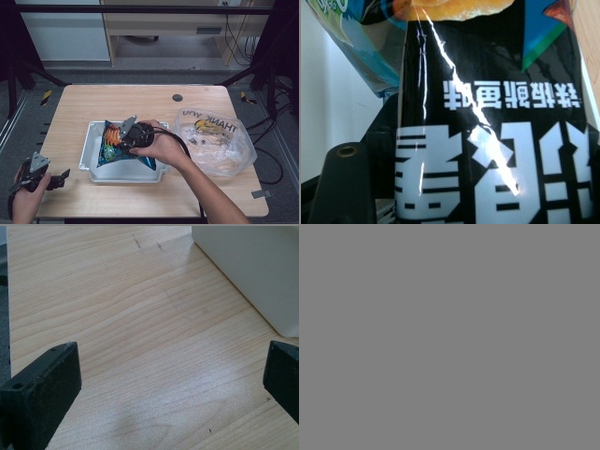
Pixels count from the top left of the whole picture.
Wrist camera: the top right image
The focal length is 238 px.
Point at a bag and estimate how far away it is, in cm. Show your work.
Position in the image: (486, 87)
Edges: (400, 97), (581, 87)
Size in the image = sqrt((581 - 400)^2 + (97 - 87)^2) = 181 px
True size ≈ 5.1 cm
Distance = focal length * true size / size in the image = 238 * 5.1 / 181 = 6.7 cm
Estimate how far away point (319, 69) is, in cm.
19.5
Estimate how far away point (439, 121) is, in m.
0.06
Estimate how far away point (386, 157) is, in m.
0.08
